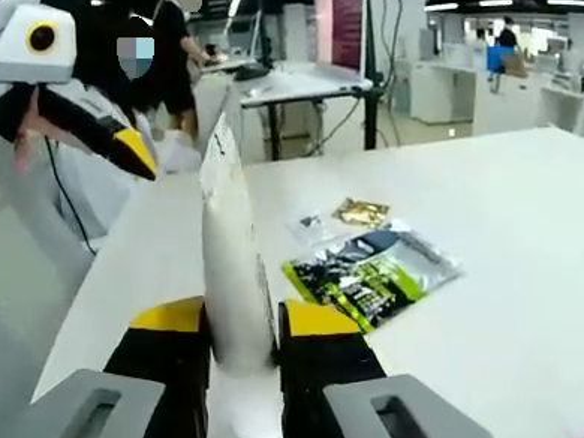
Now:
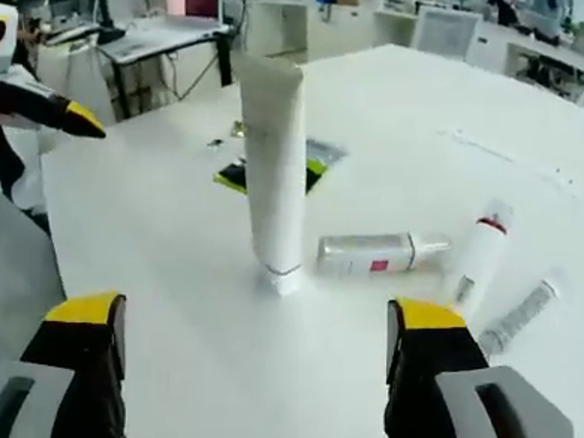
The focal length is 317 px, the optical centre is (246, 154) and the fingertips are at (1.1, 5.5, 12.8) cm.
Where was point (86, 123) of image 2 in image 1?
[133, 157]
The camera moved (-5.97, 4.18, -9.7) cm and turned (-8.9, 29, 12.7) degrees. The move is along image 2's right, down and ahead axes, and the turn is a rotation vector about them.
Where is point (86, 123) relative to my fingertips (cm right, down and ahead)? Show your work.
Match in image 1: (133, 157)
Lens distortion: significant, but it mostly cancels in the depth
Corrected for the turn = (133, 157) rotated by (8.9, -29, -12.7) degrees = (-115, 156)
Shift in x = -115 - 86 = -201 px
Pixels from centre = -115 - 246 = -361 px
Depth = (focal length * move right - pixels from centre * move ahead) / shift = (317 * (-5.97) - (-361) * (-9.7)) / (-201) = (-1892.49 - 3501.7) / (-201) = -5394.19 / (-201) = 26.8 cm
Right of the camera ≈ -15.0 cm
Down from the camera ≈ -2.8 cm
Offset = (right, down, depth) - fingertips = (-15.0, -2.8, 26.8) - (1.1, 5.5, 12.8) = (-16.1, -8.3, 14.0) cm
Between the fingers? no
